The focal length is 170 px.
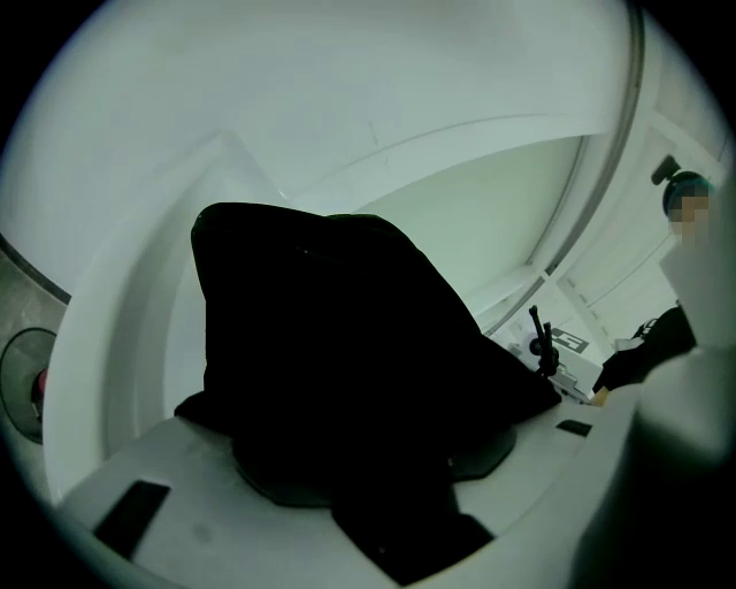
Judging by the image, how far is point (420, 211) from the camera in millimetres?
594

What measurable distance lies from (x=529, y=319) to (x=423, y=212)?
2.901 metres

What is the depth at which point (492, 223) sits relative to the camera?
82.8cm

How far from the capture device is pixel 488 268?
129.5cm

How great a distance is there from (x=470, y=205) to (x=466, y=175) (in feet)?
0.551

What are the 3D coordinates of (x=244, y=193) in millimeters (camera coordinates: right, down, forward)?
(-193, -155, 213)

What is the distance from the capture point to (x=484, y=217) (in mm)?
761

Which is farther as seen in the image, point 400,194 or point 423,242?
point 423,242

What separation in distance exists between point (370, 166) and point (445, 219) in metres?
0.501

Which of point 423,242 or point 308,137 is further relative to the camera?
point 423,242

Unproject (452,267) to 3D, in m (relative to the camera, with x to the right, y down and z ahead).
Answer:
(0.525, -0.164, 1.028)

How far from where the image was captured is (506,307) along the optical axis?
8.083 ft

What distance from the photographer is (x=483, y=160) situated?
19.20 inches

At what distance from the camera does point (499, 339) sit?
9.126 ft

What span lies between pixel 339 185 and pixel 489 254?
1.233m

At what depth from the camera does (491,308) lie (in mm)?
2408

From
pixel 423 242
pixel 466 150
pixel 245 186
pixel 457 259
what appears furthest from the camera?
pixel 457 259

